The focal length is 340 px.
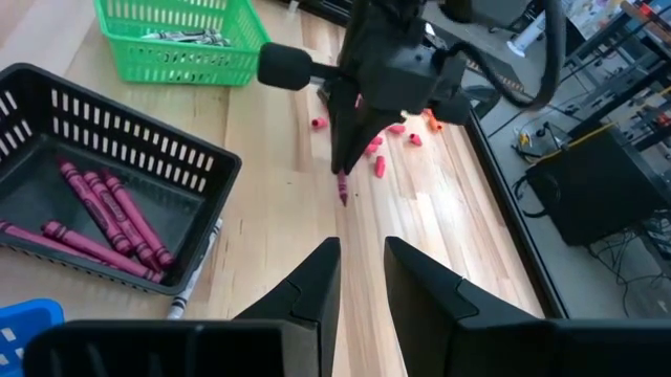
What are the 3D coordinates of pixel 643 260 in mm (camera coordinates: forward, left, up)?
(2437, -2240, -500)

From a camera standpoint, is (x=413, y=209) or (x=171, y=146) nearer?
(x=171, y=146)

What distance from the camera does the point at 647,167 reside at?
189.6 centimetres

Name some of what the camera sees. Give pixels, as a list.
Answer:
- pale crayon (194, 278)

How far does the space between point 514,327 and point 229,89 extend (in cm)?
37.6

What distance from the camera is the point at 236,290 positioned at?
0.833 ft

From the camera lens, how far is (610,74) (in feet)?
10.696

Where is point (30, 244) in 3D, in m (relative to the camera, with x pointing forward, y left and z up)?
(0.172, 0.156, -0.027)

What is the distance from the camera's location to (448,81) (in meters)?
0.260

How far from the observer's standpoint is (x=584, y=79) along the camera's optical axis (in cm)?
361.9

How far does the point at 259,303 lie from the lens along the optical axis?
63 millimetres

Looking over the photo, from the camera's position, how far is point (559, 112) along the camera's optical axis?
345.1 cm

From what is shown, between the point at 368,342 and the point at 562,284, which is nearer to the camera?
the point at 368,342

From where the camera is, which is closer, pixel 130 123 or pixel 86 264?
pixel 86 264

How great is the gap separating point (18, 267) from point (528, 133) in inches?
130.64

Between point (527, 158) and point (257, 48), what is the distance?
9.167 feet

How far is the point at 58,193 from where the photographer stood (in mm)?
233

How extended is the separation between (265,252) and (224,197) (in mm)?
68
